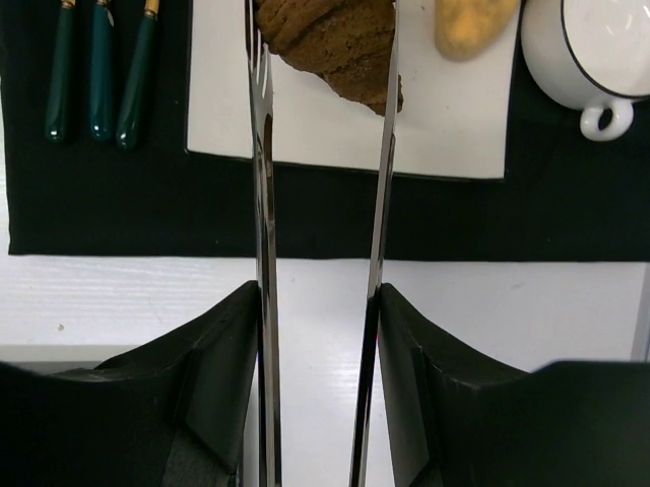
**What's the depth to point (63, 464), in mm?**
47 millimeters

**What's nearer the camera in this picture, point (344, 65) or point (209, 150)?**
Point (344, 65)

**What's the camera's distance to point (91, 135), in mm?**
249 millimeters

